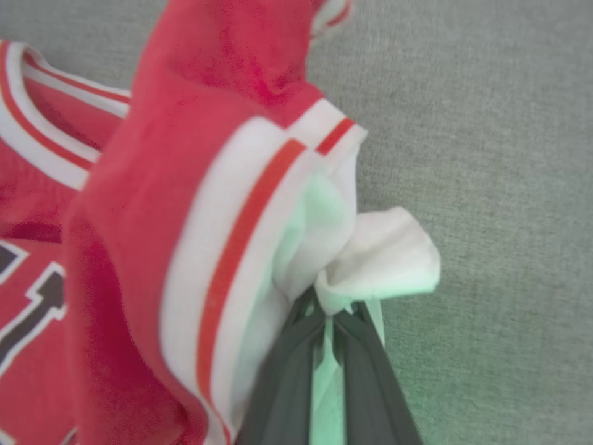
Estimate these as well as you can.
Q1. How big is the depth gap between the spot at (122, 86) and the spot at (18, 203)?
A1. about 3.0 centimetres

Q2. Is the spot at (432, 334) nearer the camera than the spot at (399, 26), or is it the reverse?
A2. the spot at (432, 334)

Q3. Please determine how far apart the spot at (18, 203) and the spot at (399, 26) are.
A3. about 17.1 centimetres

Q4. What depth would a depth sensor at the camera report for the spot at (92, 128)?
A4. about 11.6 centimetres

